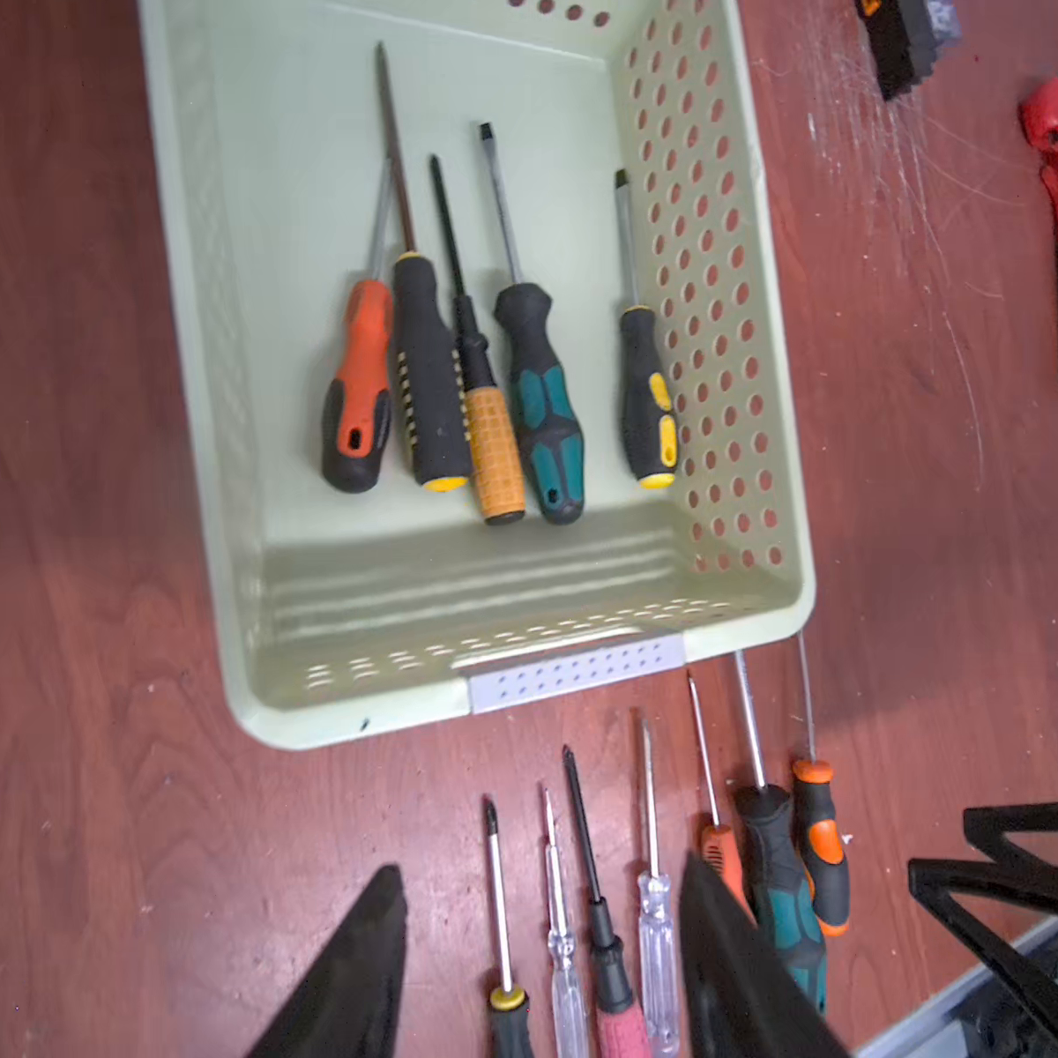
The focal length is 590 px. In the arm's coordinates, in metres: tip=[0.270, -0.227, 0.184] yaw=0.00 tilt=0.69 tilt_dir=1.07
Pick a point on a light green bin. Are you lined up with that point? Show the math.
Light green bin: at (394, 614)
Spot straight below the gripper: (404, 710)
Error right in the picture ≈ -0.005 m
Error up in the picture ≈ 0.039 m
Picture right, in the arm's axes = (cos(yaw), sin(yaw)) = (cos(0.00), sin(0.00)) = (1.000, 0.000)
Picture up, in the arm's axes = (-sin(yaw), cos(yaw)) = (0.000, 1.000)
Move = error right * picture right + error up * picture up = -0.005 * (1.000, 0.000) + 0.039 * (0.000, 1.000) = (-0.005, 0.039) m
Target = tip + move = (0.270, -0.227) + (-0.005, 0.039) = (0.265, -0.188) m
Distance to move = sqrt((-0.005)^2 + 0.039^2) = 0.039 m
Lined up (within 0.02 m)? 0.039 >= 0.02, so no
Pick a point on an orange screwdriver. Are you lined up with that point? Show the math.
Orange screwdriver: at (359, 394)
Spot straight below the gripper: (404, 710)
Error right in the picture ≈ -0.024 m
Error up in the picture ≈ 0.121 m
Picture right, in the arm's axes = (cos(yaw), sin(yaw)) = (cos(0.00), sin(0.00)) = (1.000, 0.000)
Picture up, in the arm's axes = (-sin(yaw), cos(yaw)) = (0.000, 1.000)
Move = error right * picture right + error up * picture up = -0.024 * (1.000, 0.000) + 0.121 * (0.000, 1.000) = (-0.024, 0.121) m
Target = tip + move = (0.270, -0.227) + (-0.024, 0.121) = (0.246, -0.106) m
Distance to move = sqrt((-0.024)^2 + 0.121^2) = 0.123 m
Lined up (within 0.02 m)? 0.123 >= 0.02, so no
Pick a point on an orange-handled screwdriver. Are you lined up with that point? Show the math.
Orange-handled screwdriver: at (717, 835)
Spot straight below the gripper: (404, 710)
Error right in the picture ≈ 0.150 m
Error up in the picture ≈ -0.062 m
Picture right, in the arm's axes = (cos(yaw), sin(yaw)) = (cos(0.00), sin(0.00)) = (1.000, 0.000)
Picture up, in the arm's axes = (-sin(yaw), cos(yaw)) = (0.000, 1.000)
Move = error right * picture right + error up * picture up = 0.150 * (1.000, 0.000) + (-0.062) * (0.000, 1.000) = (0.150, -0.062) m
Target = tip + move = (0.270, -0.227) + (0.150, -0.062) = (0.420, -0.289) m
Distance to move = sqrt(0.150^2 + (-0.062)^2) = 0.162 m
Lined up (within 0.02 m)? 0.162 >= 0.02, so no
